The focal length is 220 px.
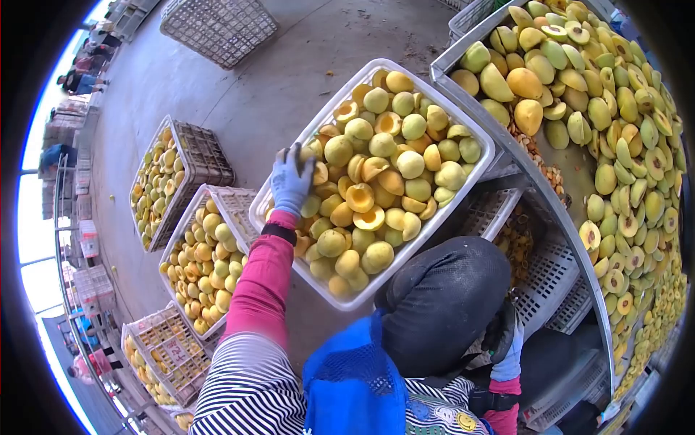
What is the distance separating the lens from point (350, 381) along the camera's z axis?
7.74 inches

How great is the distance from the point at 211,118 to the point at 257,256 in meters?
0.908

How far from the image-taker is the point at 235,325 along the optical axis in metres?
0.249

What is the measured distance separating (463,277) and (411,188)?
0.783 feet

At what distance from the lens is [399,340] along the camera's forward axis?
315 mm

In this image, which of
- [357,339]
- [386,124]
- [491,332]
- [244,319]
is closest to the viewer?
[244,319]

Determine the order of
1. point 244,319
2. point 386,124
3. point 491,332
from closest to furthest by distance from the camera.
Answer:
point 244,319, point 491,332, point 386,124

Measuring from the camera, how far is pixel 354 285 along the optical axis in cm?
49.1

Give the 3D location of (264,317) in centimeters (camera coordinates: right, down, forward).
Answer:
(-13.3, 13.4, 27.7)

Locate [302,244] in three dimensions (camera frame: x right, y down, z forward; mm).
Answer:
(-126, 49, 498)

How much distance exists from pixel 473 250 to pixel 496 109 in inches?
8.59

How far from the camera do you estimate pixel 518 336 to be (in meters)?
0.281

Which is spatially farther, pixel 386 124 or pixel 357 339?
pixel 386 124

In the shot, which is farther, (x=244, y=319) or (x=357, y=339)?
(x=357, y=339)

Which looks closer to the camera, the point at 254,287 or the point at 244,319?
the point at 244,319

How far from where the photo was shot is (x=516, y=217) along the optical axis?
64.0 centimetres

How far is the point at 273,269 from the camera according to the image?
0.340 metres

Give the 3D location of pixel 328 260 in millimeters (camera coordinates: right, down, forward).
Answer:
(-67, 83, 497)

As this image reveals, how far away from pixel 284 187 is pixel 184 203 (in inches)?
21.92

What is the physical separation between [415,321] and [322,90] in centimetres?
79.7

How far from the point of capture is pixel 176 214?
2.114ft

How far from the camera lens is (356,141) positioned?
0.458 meters

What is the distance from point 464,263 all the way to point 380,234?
24.6cm
